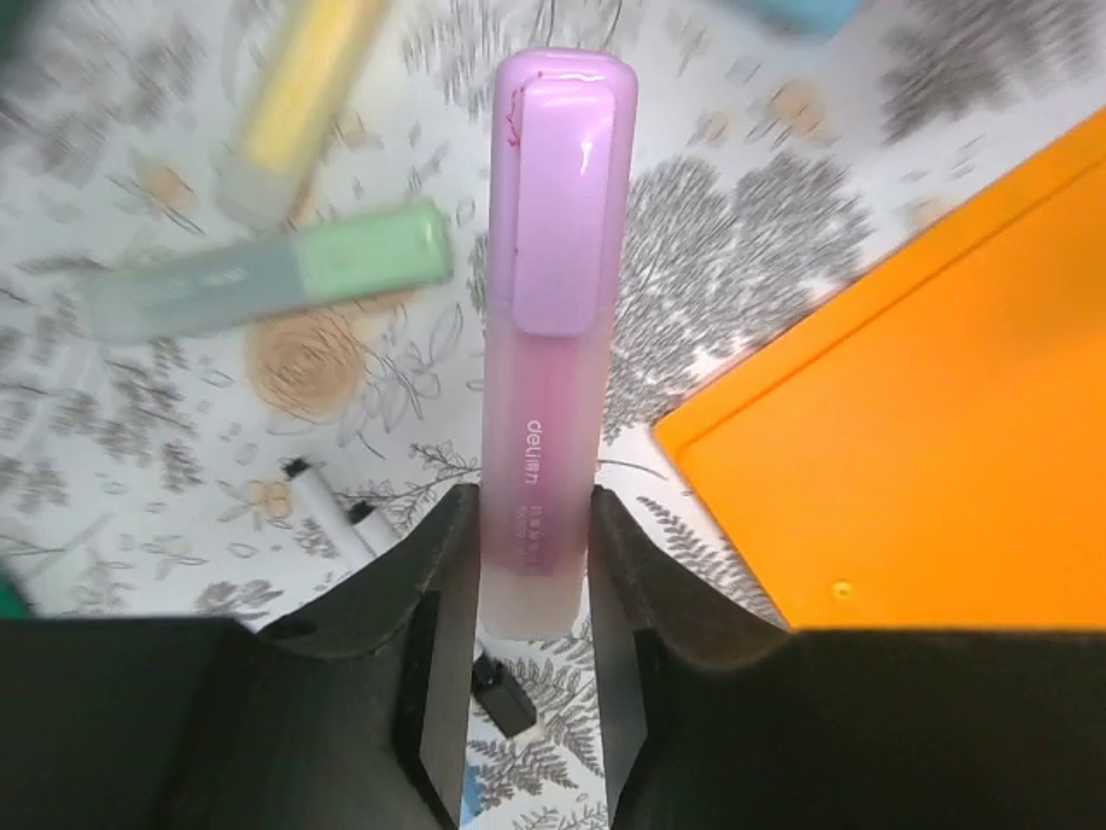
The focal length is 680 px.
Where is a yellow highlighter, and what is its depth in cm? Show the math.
Pixel: (324, 35)
Edges: (260, 86), (332, 119)
Span in the image = sqrt((332 - 260)^2 + (119 - 86)^2) = 79 px
Actual span ≈ 2.2 cm
Depth = focal length * actual span / span in the image = 680 * 2.2 / 79 = 18.9 cm
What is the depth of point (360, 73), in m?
0.209
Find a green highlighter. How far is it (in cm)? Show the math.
Pixel: (386, 251)
Edges: (257, 240), (274, 314)
Span in the image = sqrt((274 - 257)^2 + (314 - 240)^2) = 76 px
Actual span ≈ 2.3 cm
Depth = focal length * actual span / span in the image = 680 * 2.3 / 76 = 20.6 cm
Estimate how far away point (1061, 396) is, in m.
0.229
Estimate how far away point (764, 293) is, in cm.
22.6
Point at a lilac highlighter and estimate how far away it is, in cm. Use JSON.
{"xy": [565, 104], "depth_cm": 10.5}
